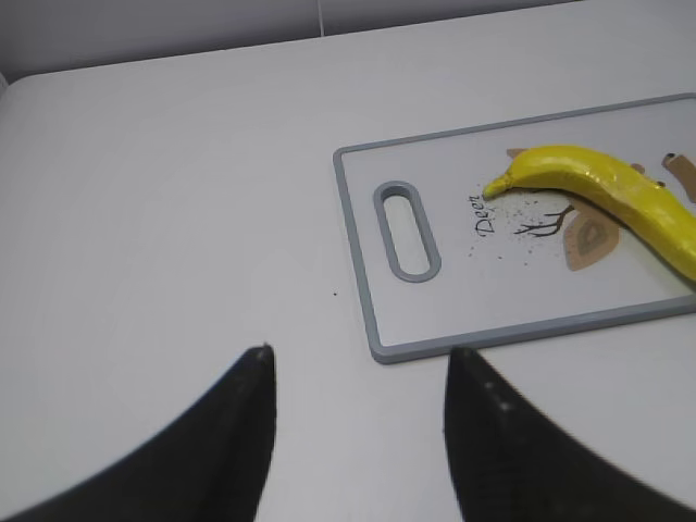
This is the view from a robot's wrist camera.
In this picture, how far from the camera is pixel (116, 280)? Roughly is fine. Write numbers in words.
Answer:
seventeen inches
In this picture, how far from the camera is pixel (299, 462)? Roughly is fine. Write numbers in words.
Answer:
thirteen inches
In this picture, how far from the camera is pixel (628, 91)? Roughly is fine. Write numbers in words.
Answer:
twenty-one inches
